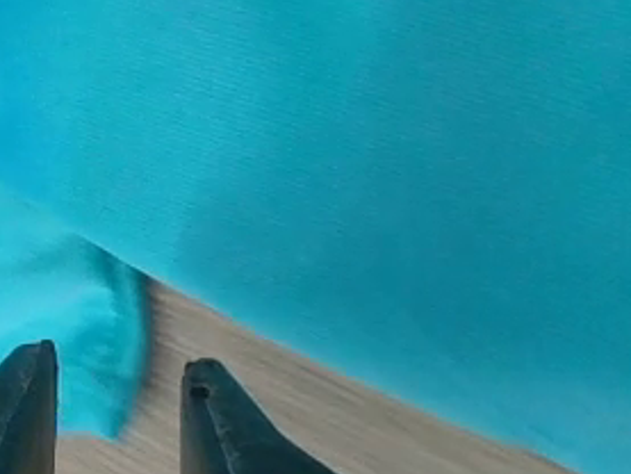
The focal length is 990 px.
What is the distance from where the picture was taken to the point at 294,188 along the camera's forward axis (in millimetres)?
195

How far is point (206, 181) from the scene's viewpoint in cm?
20.1

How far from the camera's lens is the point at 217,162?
19.9 cm

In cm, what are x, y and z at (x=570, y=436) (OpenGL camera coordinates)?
(4.6, -3.7, -19.2)

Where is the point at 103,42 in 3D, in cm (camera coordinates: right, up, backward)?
(-4.4, 4.1, -20.2)

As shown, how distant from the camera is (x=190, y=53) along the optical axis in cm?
19.6

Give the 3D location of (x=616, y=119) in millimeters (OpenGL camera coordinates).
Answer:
(48, 19, -175)

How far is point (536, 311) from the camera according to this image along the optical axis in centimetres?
18.7

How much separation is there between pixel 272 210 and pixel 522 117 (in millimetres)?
50

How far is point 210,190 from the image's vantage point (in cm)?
20.1

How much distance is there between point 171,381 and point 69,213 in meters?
0.046

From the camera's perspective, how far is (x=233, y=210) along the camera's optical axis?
0.658 feet

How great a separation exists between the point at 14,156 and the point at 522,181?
107mm

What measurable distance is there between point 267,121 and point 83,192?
0.147ft

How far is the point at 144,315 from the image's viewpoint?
0.728 ft

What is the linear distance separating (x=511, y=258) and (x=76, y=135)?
0.092 m

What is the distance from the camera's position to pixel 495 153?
182 mm

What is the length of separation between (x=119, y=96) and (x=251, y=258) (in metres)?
0.044
